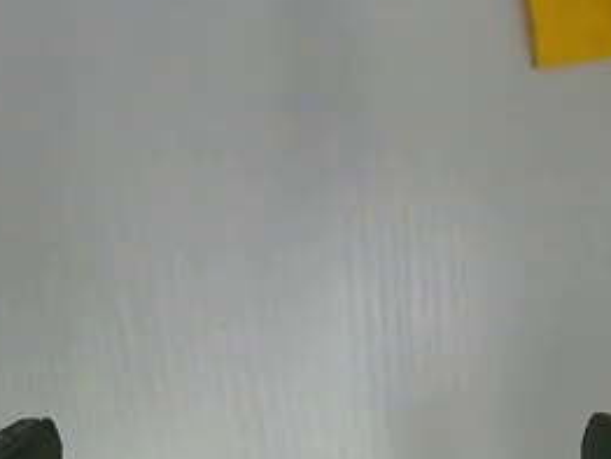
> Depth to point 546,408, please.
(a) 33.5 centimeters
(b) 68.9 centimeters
a
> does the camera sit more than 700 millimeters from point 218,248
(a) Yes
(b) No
b
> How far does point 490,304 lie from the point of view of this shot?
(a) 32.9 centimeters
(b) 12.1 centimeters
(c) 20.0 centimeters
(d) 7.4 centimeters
a
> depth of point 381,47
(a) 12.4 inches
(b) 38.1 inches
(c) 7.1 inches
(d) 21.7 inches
a
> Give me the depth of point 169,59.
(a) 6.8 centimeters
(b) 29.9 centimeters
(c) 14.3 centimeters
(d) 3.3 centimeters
b
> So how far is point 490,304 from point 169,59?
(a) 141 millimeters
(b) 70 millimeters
a
